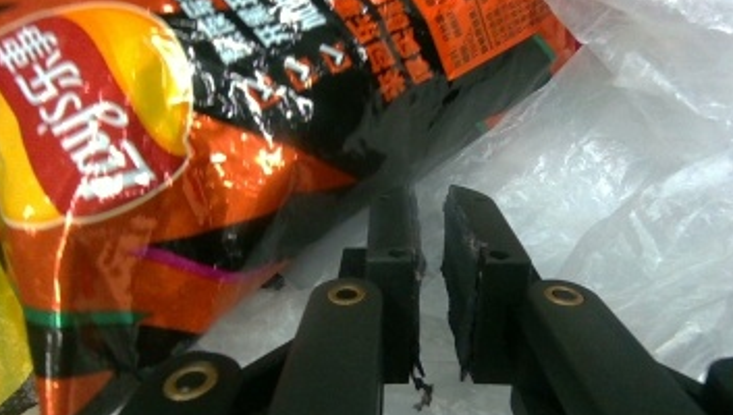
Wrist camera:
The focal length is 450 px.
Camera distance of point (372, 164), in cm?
8.8 centimeters.
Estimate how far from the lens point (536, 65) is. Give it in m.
0.116 meters.
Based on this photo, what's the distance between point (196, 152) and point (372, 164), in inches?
1.3 inches.
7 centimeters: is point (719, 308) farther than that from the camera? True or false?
True.
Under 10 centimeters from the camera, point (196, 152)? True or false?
True.
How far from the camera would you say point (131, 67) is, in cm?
6.7 centimeters.
